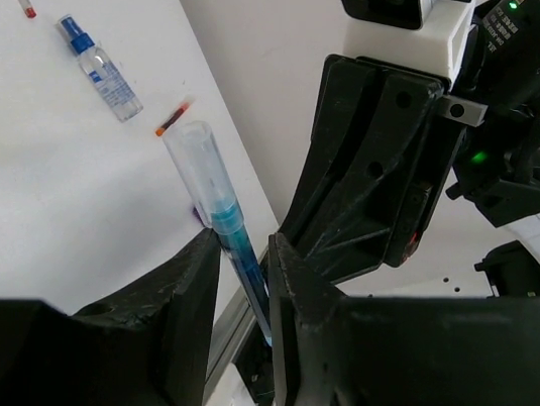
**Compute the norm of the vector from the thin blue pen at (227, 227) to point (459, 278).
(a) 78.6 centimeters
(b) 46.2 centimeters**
a

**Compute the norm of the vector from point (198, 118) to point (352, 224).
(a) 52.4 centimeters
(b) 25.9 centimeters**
a

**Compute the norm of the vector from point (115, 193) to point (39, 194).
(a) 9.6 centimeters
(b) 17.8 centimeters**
a

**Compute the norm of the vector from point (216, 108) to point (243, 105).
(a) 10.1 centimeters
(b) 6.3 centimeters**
a

